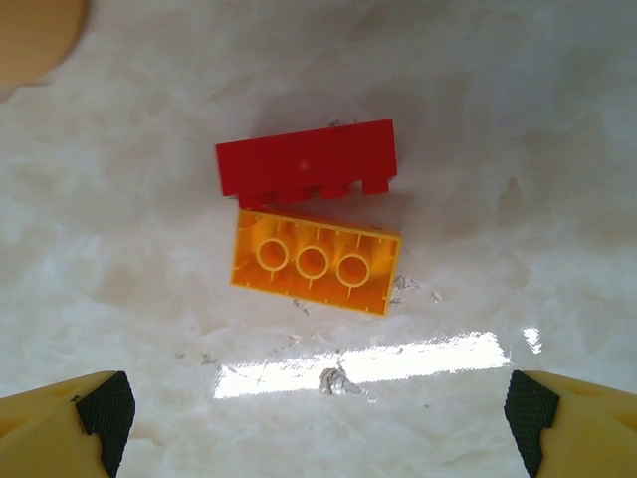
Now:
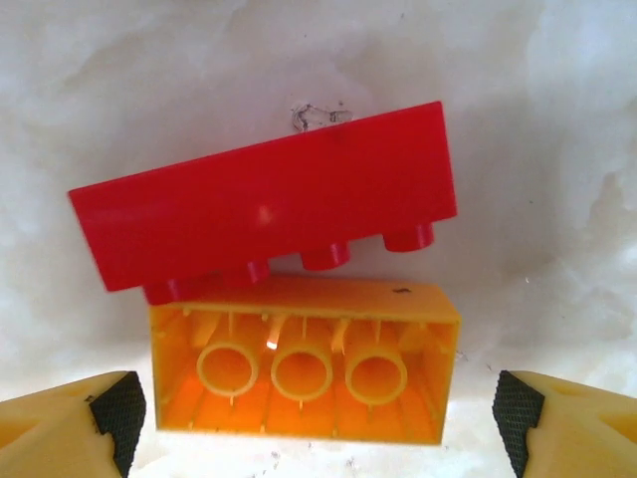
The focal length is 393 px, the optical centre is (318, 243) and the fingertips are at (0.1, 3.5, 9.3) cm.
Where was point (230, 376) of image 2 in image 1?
[274, 259]
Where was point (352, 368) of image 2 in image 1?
[340, 262]
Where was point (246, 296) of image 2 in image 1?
[289, 214]
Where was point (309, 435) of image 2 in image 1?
[311, 299]
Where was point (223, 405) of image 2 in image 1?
[267, 277]
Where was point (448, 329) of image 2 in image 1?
[394, 244]
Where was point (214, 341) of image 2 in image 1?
[268, 237]
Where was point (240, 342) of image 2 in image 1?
[282, 239]
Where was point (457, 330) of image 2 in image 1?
[398, 245]
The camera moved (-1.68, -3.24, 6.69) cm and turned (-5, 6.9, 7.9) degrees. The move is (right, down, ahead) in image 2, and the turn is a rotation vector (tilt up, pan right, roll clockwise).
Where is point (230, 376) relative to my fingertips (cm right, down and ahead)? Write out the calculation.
Match in image 1: (274, 259)
Lens distortion: small
Corrected for the turn = (274, 259) rotated by (5, -6.9, -7.9) degrees = (226, 234)
Parallax in y = 234 - 376 = -142 px
Pixels from centre = 234 - 243 = -9 px
Depth = (focal length · move down - pixels from centre · move ahead) / parallax = (393 · (-3.24) - (-9) · 6.69) / (-142) = (-1273.32 - (-60.21)) / (-142) = -1213.11 / (-142) = 8.5 cm
Right of the camera = (x - centre x) · depth / focal length = (230 - 318) · 8.5 / 393 = -1.9 cm
Down from the camera = (y - centre y) · depth / focal length = (376 - 243) · 8.5 / 393 = 2.9 cm
Offset = (right, down, depth) - fingertips = (-1.9, 2.9, 8.5) - (0.1, 3.5, 9.3) = (-2.0, -0.6, -0.8) cm
Between the fingers? yes
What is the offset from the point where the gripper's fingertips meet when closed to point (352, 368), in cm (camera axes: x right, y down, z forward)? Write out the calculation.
Match in image 1: (340, 262)
Lens distortion: small
Corrected for the turn = (340, 262) rotated by (5, -6.9, -7.9) degrees = (293, 228)
Parallax in y = 228 - 368 = -140 px
Pixels from centre = 228 - 243 = -15 px
Depth = (focal length · move down - pixels from centre · move ahead) / parallax = (393 · (-3.24) - (-15) · 6.69) / (-140) = (-1273.32 - (-100.35)) / (-140) = -1172.97 / (-140) = 8.4 cm
Right of the camera = (x - centre x) · depth / focal length = (352 - 318) · 8.4 / 393 = 0.7 cm
Down from the camera = (y - centre y) · depth / focal length = (368 - 243) · 8.4 / 393 = 2.7 cm
Offset = (right, down, depth) - fingertips = (0.7, 2.7, 8.4) - (0.1, 3.5, 9.3) = (0.6, -0.8, -0.9) cm
Between the fingers? maybe
